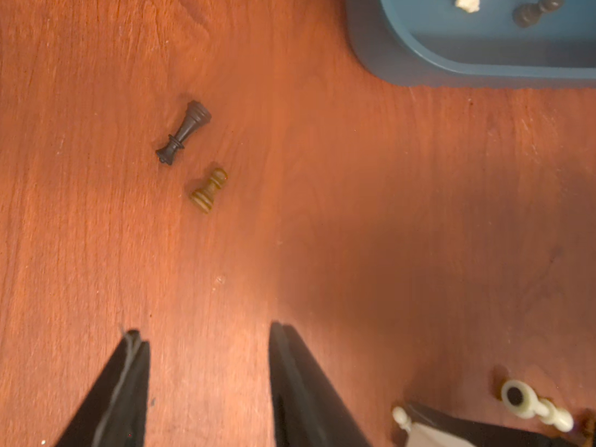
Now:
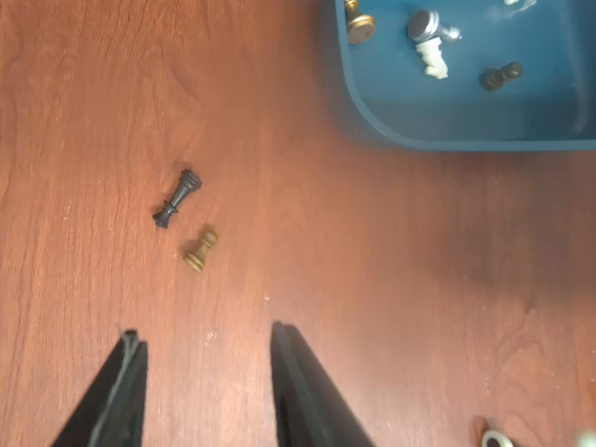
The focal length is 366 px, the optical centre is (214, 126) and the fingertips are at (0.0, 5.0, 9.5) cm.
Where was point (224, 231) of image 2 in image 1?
[234, 170]
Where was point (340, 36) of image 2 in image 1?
out of view
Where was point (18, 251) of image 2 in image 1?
[5, 187]
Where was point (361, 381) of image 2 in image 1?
[376, 328]
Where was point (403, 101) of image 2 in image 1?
[432, 32]
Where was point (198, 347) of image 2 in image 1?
[205, 292]
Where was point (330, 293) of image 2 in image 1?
[347, 237]
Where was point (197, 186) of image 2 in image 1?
[206, 120]
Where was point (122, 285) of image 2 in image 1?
[122, 225]
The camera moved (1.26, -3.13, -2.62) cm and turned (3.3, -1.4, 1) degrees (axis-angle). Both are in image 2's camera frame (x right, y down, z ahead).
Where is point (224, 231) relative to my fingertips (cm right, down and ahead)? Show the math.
Same point in image 1: (234, 170)
Lens distortion: small, but non-square pixels can throw off triangulation
Estimated depth ≈ 27.1 cm
Right of the camera ≈ 0.8 cm
Down from the camera ≈ 7.3 cm
Offset = (right, down, depth) − fingertips = (0.8, 7.3, 27.1) − (0.0, 5.0, 9.5) = (0.8, 2.3, 17.6) cm
Between the fingers? no
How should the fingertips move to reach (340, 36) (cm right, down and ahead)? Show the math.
Same point in image 1: out of view, so can't triangulate
Estimated depth ≈ 23.4 cm
Right of the camera ≈ 8.1 cm
Down from the camera ≈ -5.4 cm
Offset = (right, down, depth) − fingertips = (8.1, -5.4, 23.4) − (0.0, 5.0, 9.5) = (8.1, -10.4, 13.9) cm
Between the fingers? no
